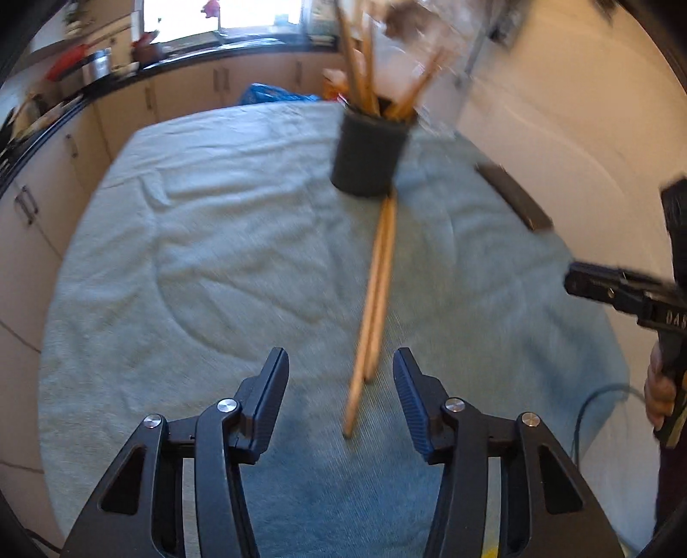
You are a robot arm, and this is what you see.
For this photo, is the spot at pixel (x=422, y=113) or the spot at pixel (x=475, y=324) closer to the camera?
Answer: The spot at pixel (x=475, y=324).
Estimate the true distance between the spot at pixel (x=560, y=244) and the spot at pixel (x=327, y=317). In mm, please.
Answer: 392 mm.
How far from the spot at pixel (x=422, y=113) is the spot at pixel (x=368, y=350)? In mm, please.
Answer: 512 mm.
